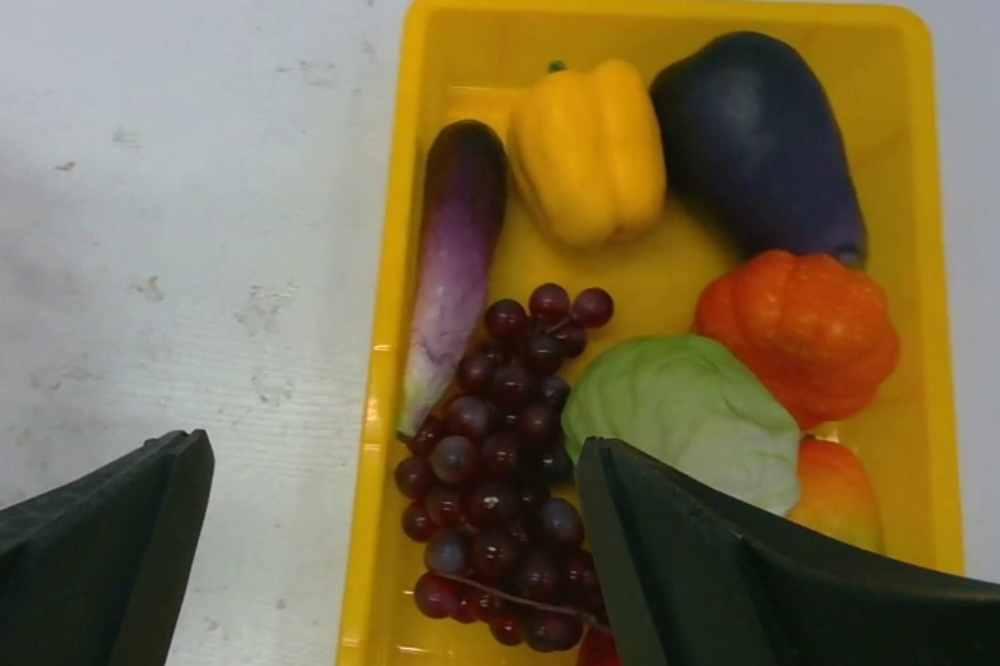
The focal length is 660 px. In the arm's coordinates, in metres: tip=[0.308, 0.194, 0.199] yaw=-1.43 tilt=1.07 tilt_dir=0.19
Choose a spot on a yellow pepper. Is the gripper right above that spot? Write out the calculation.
Yellow pepper: at (586, 152)
Spot straight below the gripper: (424, 469)
Error right in the image ≈ 0.075 m
Error up in the image ≈ 0.141 m
Image right, in the arm's axes = (cos(yaw), sin(yaw)) = (cos(-1.43), sin(-1.43)) = (0.140, -0.990)
Image up, in the arm's axes = (-sin(yaw), cos(yaw)) = (0.990, 0.140)
Move = error right · image right + error up · image up = 0.075 · (0.140, -0.990) + 0.141 · (0.990, 0.140) = (0.150, -0.055) m
Goal = tip + move = (0.308, 0.194) + (0.150, -0.055) = (0.458, 0.139) m
Length of the move = √(0.150² + (-0.055)²) = 0.160 m
Lined up (within 0.02 m)? 0.160 ≥ 0.02, so no
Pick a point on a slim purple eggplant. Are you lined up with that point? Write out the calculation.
Slim purple eggplant: at (465, 178)
Spot straight below the gripper: (424, 469)
Error right in the image ≈ 0.020 m
Error up in the image ≈ 0.139 m
Image right, in the arm's axes = (cos(yaw), sin(yaw)) = (cos(-1.43), sin(-1.43)) = (0.140, -0.990)
Image up, in the arm's axes = (-sin(yaw), cos(yaw)) = (0.990, 0.140)
Move = error right · image right + error up · image up = 0.020 · (0.140, -0.990) + 0.139 · (0.990, 0.140) = (0.140, 0.000) m
Goal = tip + move = (0.308, 0.194) + (0.140, 0.000) = (0.448, 0.194) m
Length of the move = √(0.140² + 0.000²) = 0.140 m
Lined up (within 0.02 m)? 0.140 ≥ 0.02, so no
